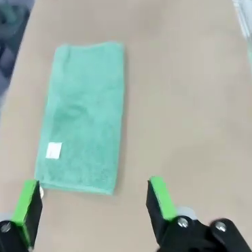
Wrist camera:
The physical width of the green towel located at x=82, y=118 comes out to 17.0 centimetres.
